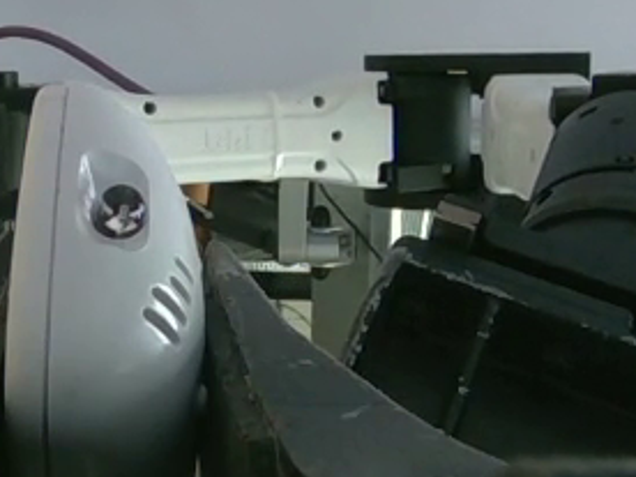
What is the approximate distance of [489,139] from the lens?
1.761 ft

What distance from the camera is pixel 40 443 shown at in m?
0.09

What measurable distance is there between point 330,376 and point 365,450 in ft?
0.06

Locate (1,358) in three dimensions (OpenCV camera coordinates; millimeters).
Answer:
(-31, 12, 96)

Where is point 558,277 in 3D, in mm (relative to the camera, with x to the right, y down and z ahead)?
(50, 8, 229)

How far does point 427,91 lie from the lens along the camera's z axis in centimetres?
58.4

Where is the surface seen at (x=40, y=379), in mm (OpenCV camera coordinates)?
(-26, 13, 93)

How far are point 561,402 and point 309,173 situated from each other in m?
0.36

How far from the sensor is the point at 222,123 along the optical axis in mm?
533

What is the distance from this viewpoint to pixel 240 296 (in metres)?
0.12

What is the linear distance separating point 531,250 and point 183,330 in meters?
0.14

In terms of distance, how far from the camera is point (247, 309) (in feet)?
0.37

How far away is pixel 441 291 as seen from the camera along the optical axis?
0.719 feet

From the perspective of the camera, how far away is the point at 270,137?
54.6cm

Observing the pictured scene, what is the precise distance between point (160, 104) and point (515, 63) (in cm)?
20.8

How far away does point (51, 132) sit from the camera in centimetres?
10.8
